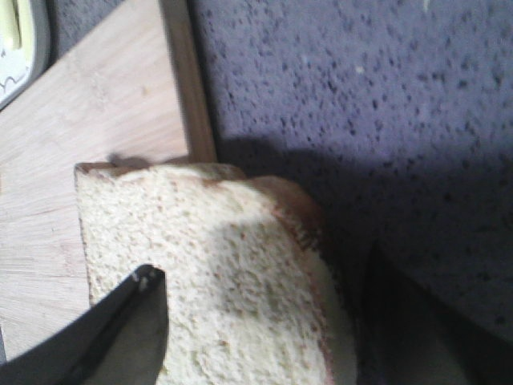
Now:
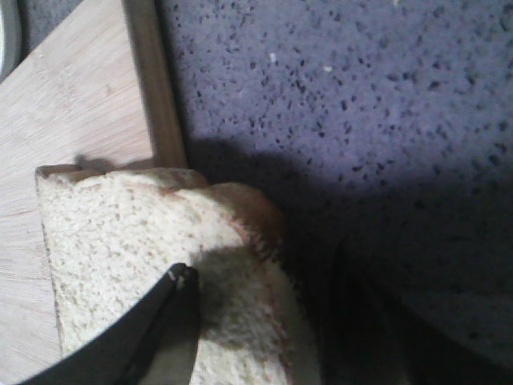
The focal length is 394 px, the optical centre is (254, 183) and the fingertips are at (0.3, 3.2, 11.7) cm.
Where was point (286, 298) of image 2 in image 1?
[325, 287]
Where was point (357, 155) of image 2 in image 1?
[388, 151]
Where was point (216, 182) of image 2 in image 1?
[254, 176]
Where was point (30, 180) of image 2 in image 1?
[56, 180]
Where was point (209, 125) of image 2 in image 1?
[240, 125]
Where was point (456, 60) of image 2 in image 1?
[483, 61]
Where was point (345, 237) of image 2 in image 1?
[375, 231]
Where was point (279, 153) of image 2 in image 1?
[310, 151]
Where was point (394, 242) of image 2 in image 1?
[424, 234]
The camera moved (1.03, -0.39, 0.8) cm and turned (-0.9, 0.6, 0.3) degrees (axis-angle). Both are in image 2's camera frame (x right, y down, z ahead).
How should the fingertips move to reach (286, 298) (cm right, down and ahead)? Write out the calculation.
Match in image 1: (325, 287)
Lens distortion: small
Without the rotation = (325, 287) rotated by (0.9, -0.6, -0.3) degrees = (321, 280)
Disparity in x = 321 - 286 = 35 px
Pixels from centre = 321 - 254 = 67 px
Depth = (focal length * move right - pixels from centre * move ahead) / disparity = (394 * 1.03 - 67 * 0.8) / 35 = (405.82 - 53.6) / 35 = 352.22 / 35 = 10.1 cm
Right of the camera = (x - centre x) * depth / focal length = (286 - 254) * 10.1 / 394 = 0.8 cm
Down from the camera = (y - centre y) * depth / focal length = (298 - 183) * 10.1 / 394 = 2.9 cm
Offset = (right, down, depth) - fingertips = (0.8, 2.9, 10.1) - (0.3, 3.2, 11.7) = (0.5, -0.3, -1.6) cm
Between the fingers? yes
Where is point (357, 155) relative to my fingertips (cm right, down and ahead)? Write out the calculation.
Match in image 1: (388, 151)
Lens distortion: small
Without the rotation = (388, 151) rotated by (0.9, -0.6, -0.3) degrees = (383, 144)
Disparity in x = 383 - 357 = 26 px
Pixels from centre = 383 - 254 = 129 px
Depth = (focal length * move right - pixels from centre * move ahead) / disparity = (394 * 1.03 - 129 * 0.8) / 26 = (405.82 - 103.2) / 26 = 302.62 / 26 = 11.6 cm
Right of the camera = (x - centre x) * depth / focal length = (357 - 254) * 11.6 / 394 = 3.0 cm
Down from the camera = (y - centre y) * depth / focal length = (155 - 183) * 11.6 / 394 = -0.8 cm
Offset = (right, down, depth) - fingertips = (3.0, -0.8, 11.6) - (0.3, 3.2, 11.7) = (2.7, -4.0, -0.1) cm
Between the fingers? no
